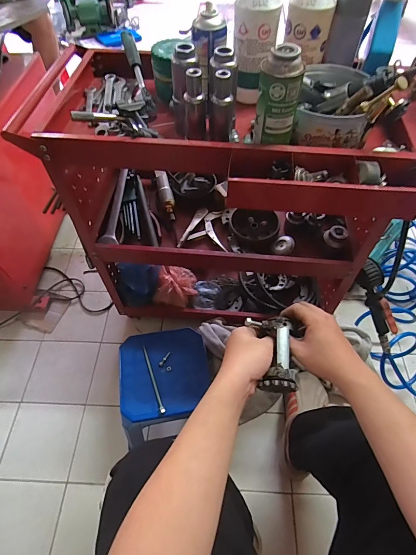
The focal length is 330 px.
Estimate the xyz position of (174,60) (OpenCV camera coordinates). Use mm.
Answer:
(-59, -374, 569)

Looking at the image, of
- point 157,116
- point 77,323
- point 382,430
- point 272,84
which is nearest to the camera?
point 382,430

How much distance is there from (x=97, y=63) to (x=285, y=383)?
2.766 ft

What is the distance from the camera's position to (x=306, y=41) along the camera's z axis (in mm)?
630

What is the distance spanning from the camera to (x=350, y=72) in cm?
64.0

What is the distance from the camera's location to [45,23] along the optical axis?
1.621m

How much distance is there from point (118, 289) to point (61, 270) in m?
0.388

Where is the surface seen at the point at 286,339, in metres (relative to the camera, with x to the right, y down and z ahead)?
(0.120, 0.094, 0.502)

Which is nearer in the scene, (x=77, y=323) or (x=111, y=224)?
(x=111, y=224)

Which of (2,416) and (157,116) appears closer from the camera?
(157,116)

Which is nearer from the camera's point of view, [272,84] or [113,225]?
[272,84]

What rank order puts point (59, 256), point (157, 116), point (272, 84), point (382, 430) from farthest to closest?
point (59, 256) → point (157, 116) → point (272, 84) → point (382, 430)

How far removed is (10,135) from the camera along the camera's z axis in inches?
22.43

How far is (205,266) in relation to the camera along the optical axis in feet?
3.953

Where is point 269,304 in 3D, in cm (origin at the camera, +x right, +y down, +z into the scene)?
(20.0, 8.8, 106.1)

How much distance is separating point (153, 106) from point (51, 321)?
0.829 meters

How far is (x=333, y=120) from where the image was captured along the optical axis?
550 mm

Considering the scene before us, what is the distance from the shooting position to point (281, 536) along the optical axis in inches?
32.54

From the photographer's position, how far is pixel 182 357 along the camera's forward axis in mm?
821

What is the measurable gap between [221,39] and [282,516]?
1096mm

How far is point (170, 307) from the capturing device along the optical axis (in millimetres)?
1072

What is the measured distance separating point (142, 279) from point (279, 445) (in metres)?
0.624

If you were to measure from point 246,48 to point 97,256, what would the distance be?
0.572m
